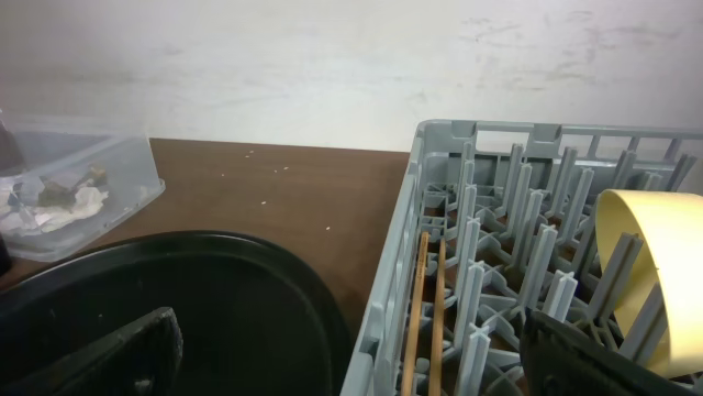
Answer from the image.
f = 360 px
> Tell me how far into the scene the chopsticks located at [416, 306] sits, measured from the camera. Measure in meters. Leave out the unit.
0.299
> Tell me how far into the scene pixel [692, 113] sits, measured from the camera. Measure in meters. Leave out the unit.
0.520
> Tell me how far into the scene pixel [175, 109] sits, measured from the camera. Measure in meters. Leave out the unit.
0.715
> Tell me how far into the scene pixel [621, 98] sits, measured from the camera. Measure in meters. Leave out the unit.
0.531
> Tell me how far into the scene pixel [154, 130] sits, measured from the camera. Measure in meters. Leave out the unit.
0.750
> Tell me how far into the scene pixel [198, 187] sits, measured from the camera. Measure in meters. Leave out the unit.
0.555
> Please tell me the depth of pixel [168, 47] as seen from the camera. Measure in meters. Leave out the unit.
0.654
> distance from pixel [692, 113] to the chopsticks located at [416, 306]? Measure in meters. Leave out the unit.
0.544
